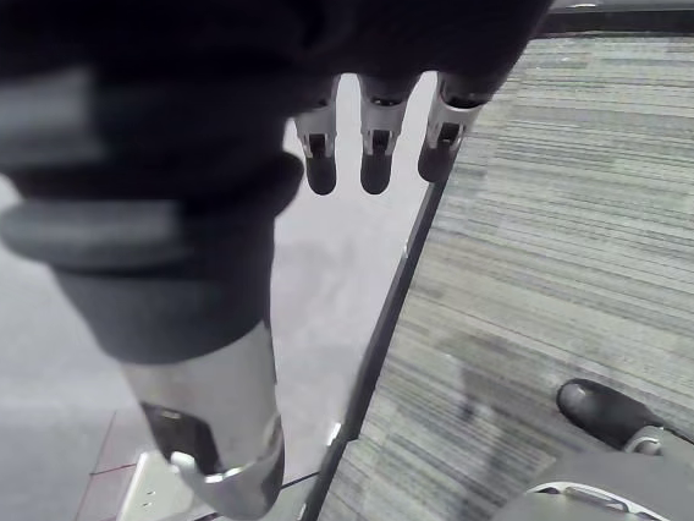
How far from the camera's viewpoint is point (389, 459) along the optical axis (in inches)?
26.02

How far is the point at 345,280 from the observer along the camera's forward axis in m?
0.543

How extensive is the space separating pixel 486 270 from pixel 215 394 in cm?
63.9

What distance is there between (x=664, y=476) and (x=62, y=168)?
12.56 inches

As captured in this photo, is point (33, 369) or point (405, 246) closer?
point (33, 369)

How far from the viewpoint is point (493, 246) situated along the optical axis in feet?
2.153

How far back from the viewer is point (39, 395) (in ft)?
0.861

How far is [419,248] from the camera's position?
71.9cm

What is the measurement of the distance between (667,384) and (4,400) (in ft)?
2.332

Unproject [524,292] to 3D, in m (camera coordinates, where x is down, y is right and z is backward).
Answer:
(0.053, 0.290, -0.612)

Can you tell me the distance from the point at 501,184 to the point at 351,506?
0.650 metres

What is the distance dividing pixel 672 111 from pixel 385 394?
0.649 meters

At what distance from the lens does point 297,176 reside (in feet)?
0.206

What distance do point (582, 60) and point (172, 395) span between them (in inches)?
32.32

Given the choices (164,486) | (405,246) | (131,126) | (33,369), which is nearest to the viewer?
(131,126)

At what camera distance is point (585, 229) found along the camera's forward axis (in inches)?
23.20

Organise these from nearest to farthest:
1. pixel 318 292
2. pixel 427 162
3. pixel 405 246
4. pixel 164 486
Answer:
pixel 427 162 < pixel 164 486 < pixel 318 292 < pixel 405 246

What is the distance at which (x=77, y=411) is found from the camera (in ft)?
0.938

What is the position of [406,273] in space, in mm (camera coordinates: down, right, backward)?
(24, 110, -697)

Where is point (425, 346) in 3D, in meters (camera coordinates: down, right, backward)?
(0.158, 0.144, -0.678)

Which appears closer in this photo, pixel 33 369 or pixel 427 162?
pixel 427 162

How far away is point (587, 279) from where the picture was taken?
0.572 meters
